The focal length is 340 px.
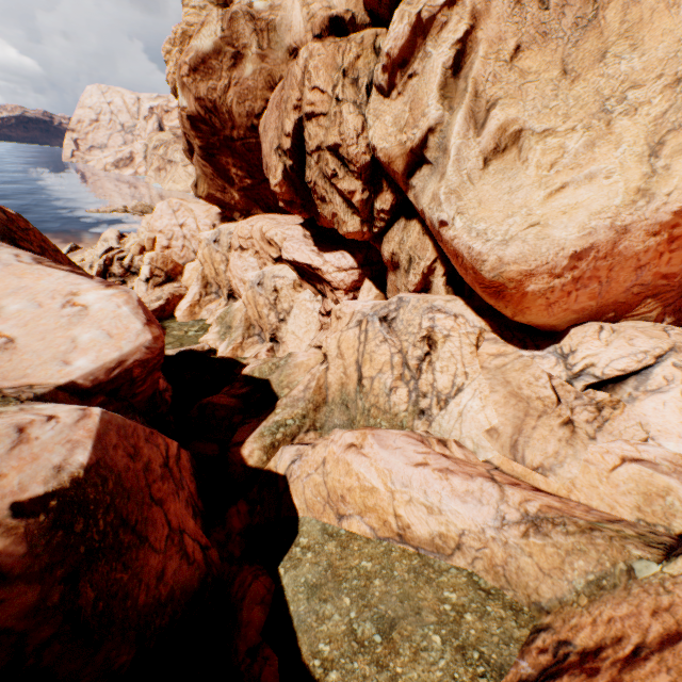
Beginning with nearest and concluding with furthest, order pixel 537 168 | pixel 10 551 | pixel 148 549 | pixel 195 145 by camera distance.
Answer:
1. pixel 10 551
2. pixel 148 549
3. pixel 537 168
4. pixel 195 145

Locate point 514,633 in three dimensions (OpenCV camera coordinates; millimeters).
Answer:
(3692, 6236, 7270)

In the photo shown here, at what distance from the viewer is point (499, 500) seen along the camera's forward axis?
9.29 m

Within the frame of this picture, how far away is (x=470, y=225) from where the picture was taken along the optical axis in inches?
426

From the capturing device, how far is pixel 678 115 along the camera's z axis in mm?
10797

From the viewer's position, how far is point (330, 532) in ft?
35.8

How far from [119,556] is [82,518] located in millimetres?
1324

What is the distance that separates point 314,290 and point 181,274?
69.5ft

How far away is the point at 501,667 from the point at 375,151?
53.6 feet

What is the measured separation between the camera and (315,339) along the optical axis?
70.3ft

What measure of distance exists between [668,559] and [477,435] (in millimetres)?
6400

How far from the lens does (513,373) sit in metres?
12.4

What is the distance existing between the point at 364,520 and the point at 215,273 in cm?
3132

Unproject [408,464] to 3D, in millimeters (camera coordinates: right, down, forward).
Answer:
(2177, 3959, 10969)

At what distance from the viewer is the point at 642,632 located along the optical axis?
18.1 feet

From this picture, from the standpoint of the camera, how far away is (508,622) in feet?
24.5

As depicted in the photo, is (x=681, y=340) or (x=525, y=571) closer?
(x=525, y=571)

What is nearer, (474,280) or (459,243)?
(459,243)

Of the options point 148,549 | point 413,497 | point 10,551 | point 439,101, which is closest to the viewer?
point 10,551

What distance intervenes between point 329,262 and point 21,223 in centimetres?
1478

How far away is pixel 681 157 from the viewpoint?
10219 mm

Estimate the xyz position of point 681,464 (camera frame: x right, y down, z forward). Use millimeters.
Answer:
(9571, 3460, 9586)

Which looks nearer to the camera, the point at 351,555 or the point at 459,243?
the point at 351,555
